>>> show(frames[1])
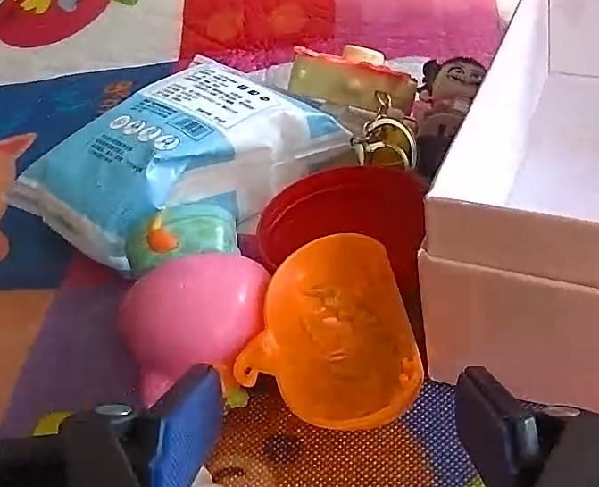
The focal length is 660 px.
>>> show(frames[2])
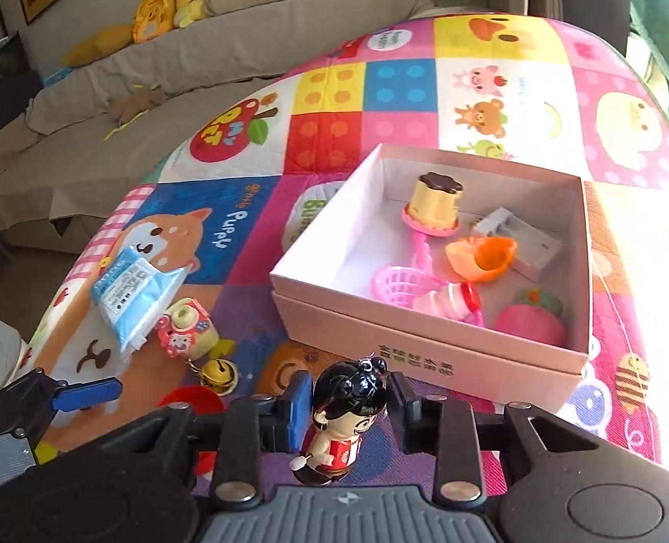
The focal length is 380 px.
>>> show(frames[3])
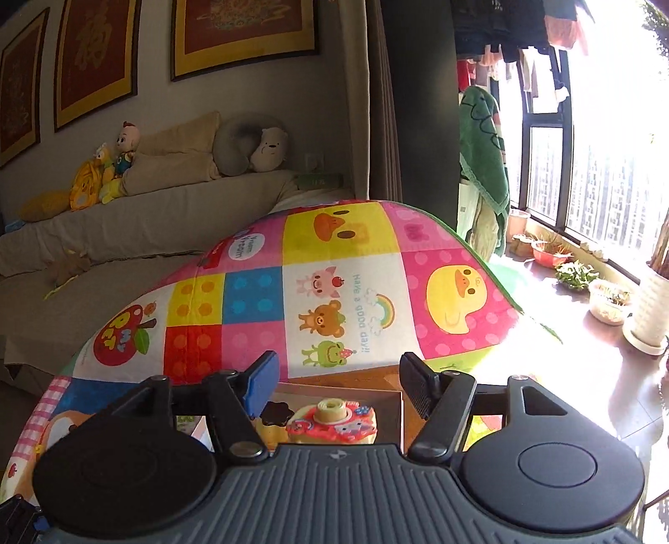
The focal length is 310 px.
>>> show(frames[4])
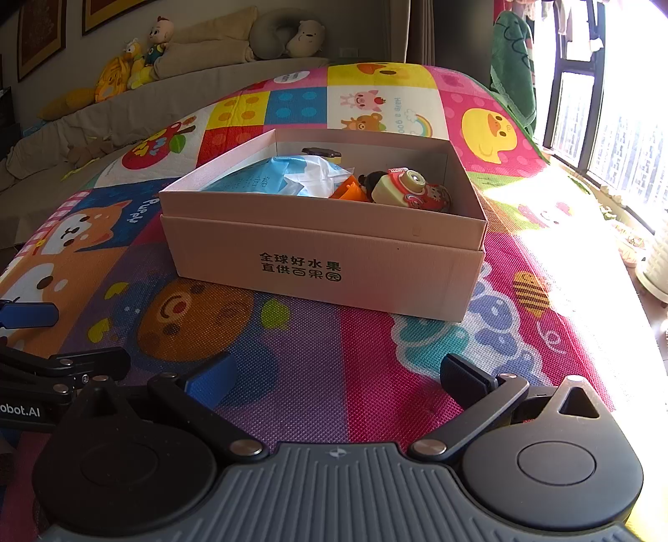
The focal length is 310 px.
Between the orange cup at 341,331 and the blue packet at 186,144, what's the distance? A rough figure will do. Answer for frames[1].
10 cm
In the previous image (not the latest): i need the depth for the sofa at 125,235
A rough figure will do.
113 cm
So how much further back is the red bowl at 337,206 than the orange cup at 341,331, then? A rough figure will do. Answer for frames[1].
6 cm
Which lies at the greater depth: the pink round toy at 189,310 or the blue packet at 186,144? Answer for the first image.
the blue packet
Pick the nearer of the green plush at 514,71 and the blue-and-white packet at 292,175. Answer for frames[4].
the blue-and-white packet
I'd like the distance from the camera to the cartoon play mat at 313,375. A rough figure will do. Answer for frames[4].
15 cm
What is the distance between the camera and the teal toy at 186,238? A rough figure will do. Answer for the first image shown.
21 cm
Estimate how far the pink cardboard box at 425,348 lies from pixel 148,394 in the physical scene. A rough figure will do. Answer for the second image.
22 cm
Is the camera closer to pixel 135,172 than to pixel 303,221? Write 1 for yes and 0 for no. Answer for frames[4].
0
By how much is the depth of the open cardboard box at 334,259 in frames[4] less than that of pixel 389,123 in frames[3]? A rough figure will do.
56 cm
